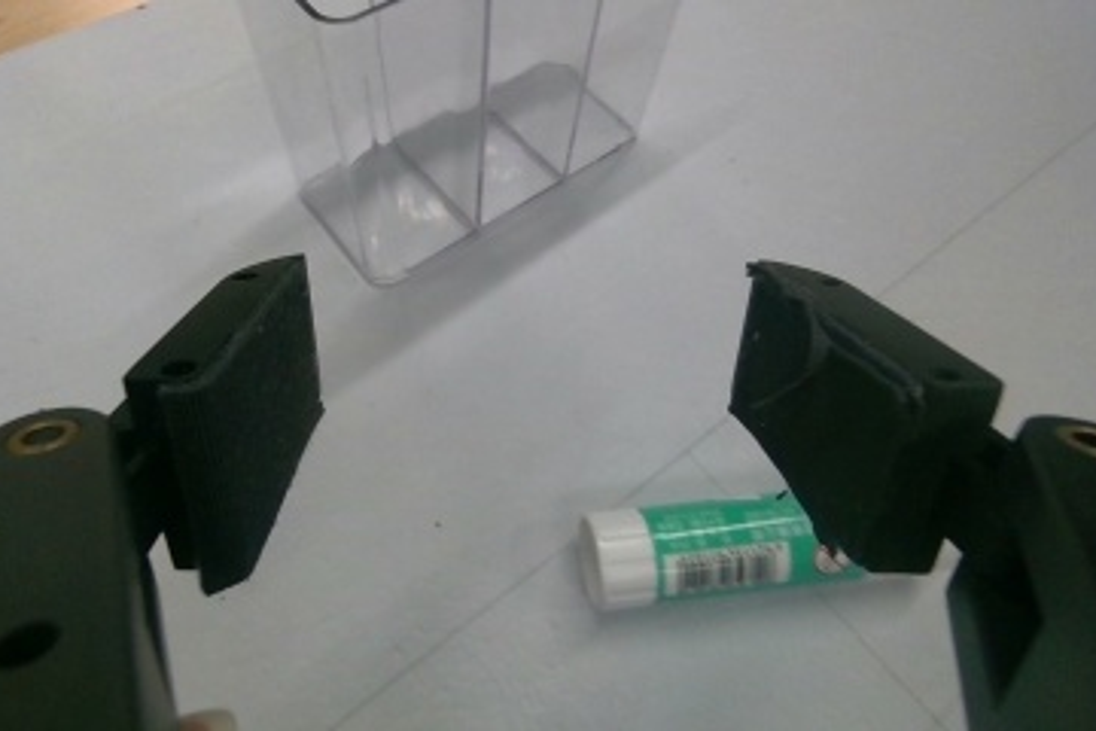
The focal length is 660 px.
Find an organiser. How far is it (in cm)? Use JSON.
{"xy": [455, 98], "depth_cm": 18.1}
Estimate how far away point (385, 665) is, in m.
0.171
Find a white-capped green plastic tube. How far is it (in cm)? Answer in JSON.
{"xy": [720, 546], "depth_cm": 16.5}
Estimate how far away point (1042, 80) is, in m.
0.280
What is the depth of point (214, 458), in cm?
7.8
